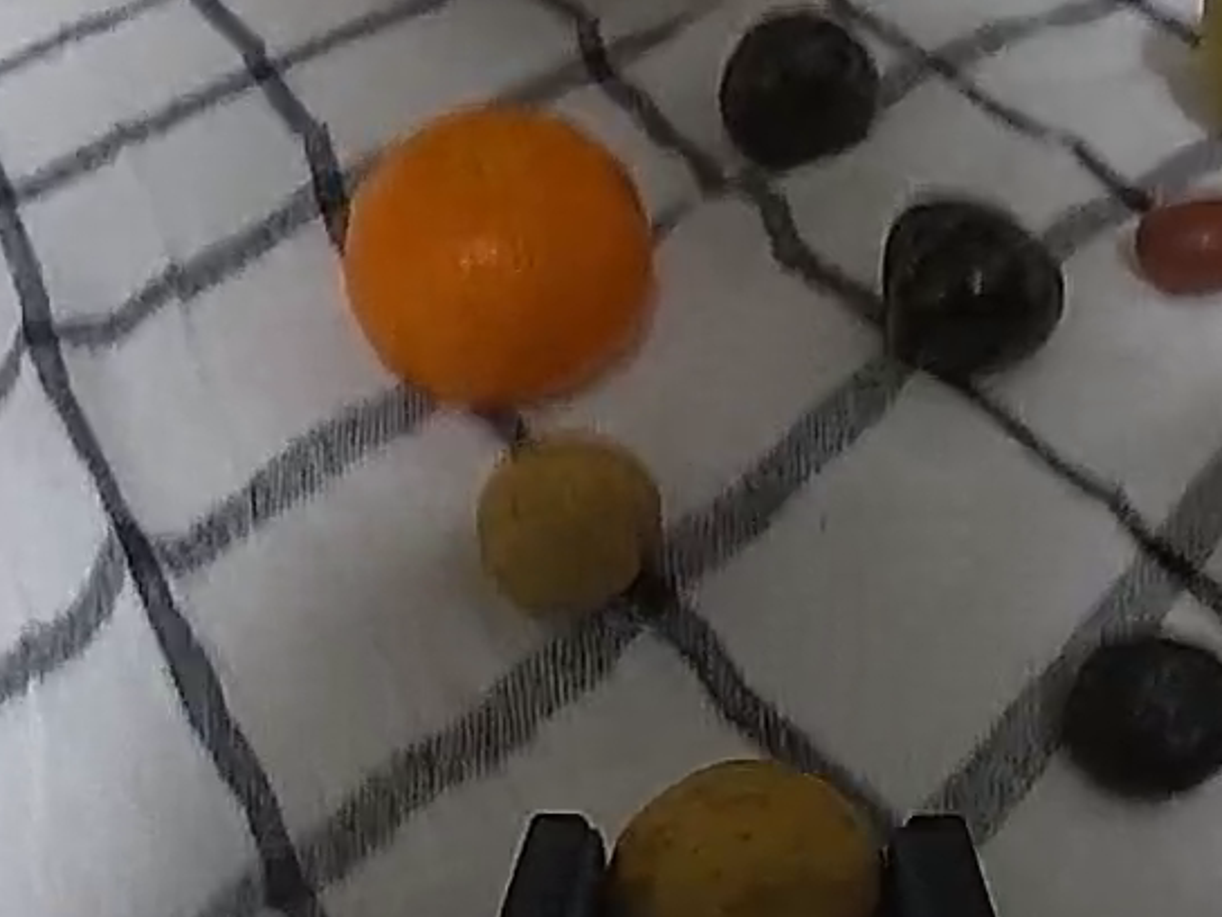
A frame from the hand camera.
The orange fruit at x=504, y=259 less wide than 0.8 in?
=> no
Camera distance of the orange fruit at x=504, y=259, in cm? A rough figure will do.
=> approx. 18 cm
